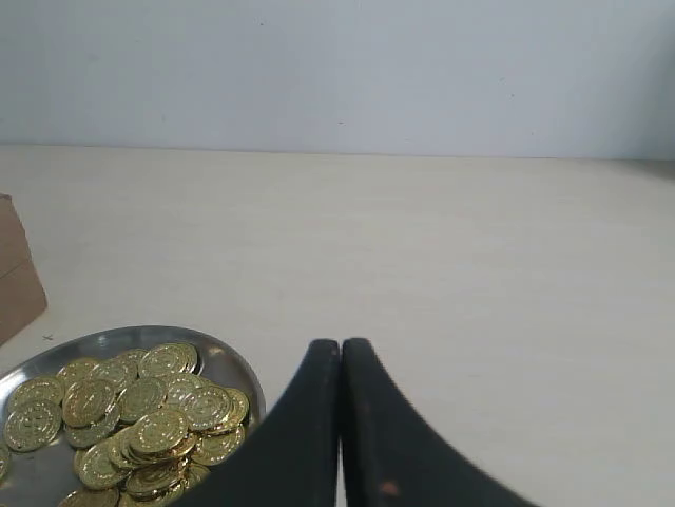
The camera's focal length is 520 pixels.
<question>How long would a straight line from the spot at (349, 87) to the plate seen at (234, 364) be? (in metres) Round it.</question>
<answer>The distance is about 0.41 metres.</answer>
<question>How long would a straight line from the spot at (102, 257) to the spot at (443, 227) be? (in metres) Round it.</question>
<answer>The distance is about 0.34 metres.</answer>
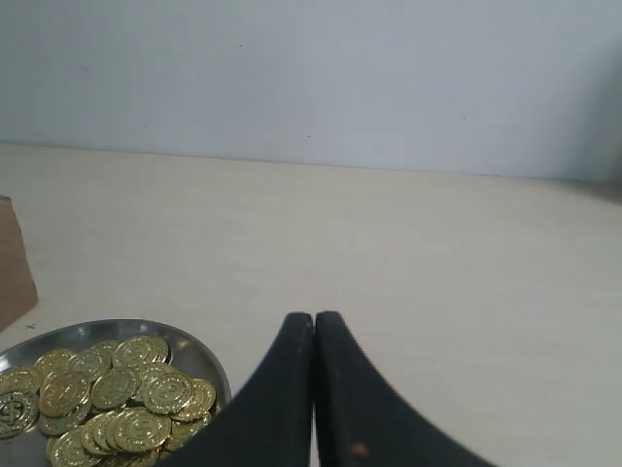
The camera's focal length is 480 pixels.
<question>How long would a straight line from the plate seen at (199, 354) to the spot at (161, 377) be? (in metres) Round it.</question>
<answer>The distance is about 0.03 metres.</answer>
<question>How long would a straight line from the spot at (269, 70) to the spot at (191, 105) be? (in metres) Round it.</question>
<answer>The distance is about 0.12 metres.</answer>
